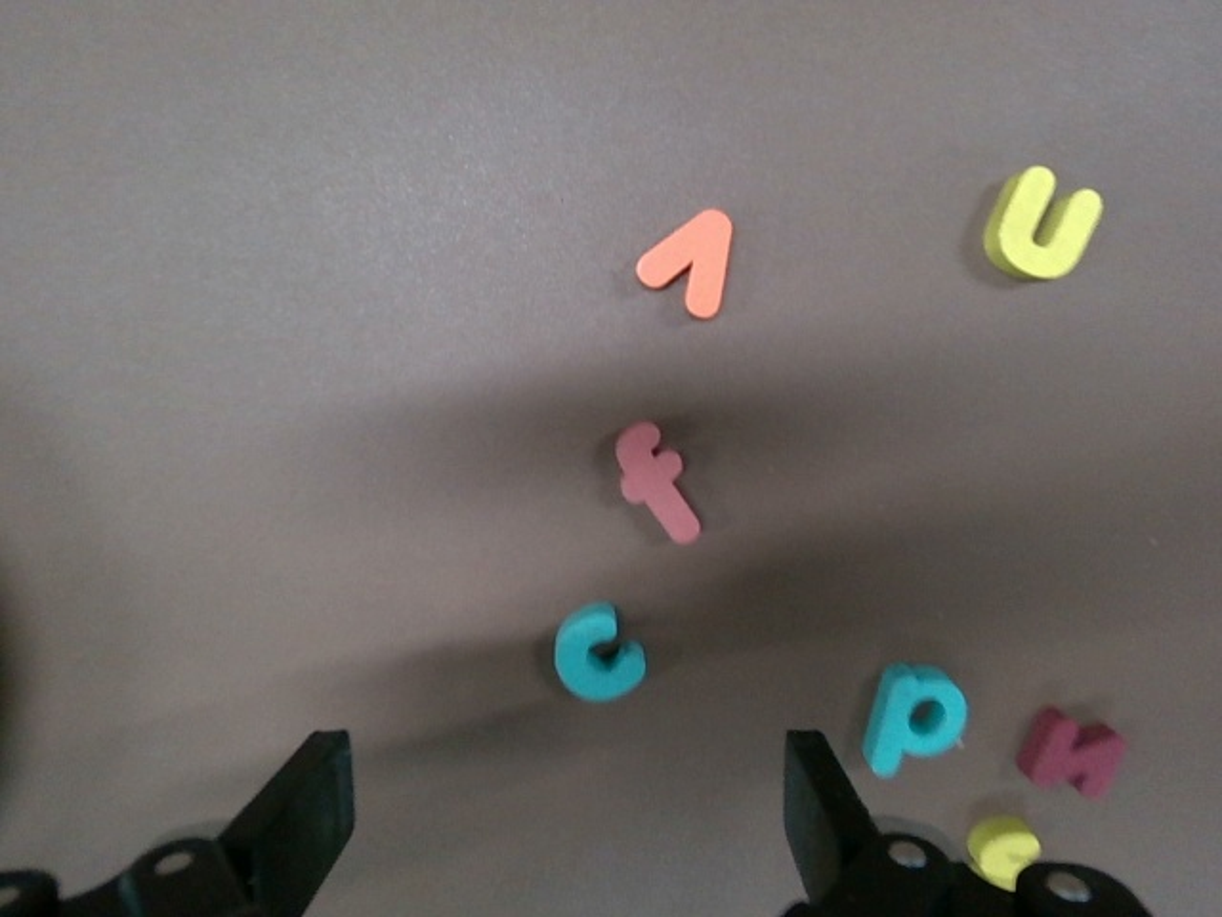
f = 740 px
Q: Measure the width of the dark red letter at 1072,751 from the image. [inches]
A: 0.8 inches.
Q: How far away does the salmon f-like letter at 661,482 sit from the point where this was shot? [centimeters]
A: 18.8 centimeters.
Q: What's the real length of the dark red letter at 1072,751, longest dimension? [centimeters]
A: 2.8 centimeters.
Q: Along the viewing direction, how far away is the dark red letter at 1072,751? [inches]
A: 8.4 inches.
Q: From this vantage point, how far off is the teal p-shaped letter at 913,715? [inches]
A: 8.4 inches.
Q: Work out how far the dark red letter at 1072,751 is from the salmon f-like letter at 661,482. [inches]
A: 5.8 inches.
